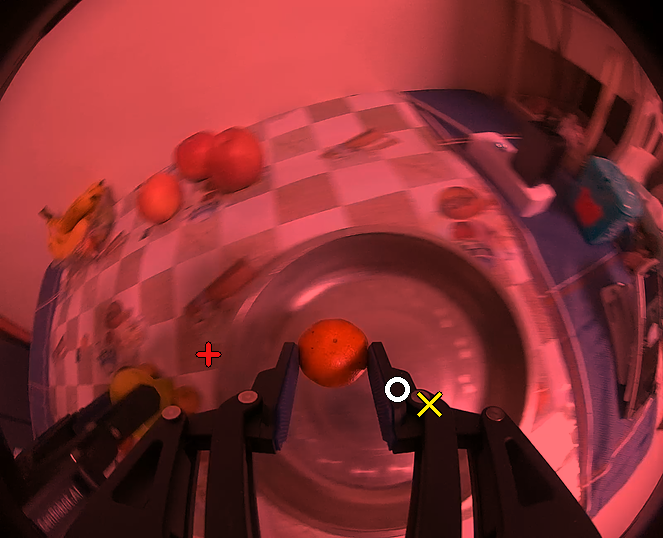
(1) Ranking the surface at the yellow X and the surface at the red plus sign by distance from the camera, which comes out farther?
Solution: the surface at the red plus sign
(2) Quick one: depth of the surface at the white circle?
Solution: 83 millimetres
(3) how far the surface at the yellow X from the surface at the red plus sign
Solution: 206 millimetres
